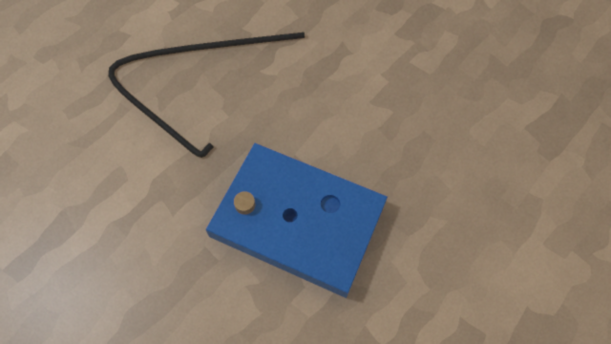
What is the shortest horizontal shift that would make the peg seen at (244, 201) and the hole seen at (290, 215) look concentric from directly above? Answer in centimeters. 2.9 centimetres
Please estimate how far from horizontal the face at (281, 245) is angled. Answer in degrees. 0°
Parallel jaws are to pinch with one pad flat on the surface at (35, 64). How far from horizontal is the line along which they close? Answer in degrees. 90°
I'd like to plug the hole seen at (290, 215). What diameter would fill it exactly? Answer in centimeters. 0.9 centimetres
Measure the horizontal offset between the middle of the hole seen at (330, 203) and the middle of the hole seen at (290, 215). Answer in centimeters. 2.6 centimetres
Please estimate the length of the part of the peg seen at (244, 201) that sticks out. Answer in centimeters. 0.7 centimetres
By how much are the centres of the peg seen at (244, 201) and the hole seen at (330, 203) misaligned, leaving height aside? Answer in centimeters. 5.3 centimetres
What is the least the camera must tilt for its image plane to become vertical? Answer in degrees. 64°
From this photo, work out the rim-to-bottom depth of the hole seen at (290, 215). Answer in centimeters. 0.9 centimetres
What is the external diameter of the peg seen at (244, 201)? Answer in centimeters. 1.3 centimetres
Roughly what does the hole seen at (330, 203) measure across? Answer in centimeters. 1.2 centimetres
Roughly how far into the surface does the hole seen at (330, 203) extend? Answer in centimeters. 0.4 centimetres
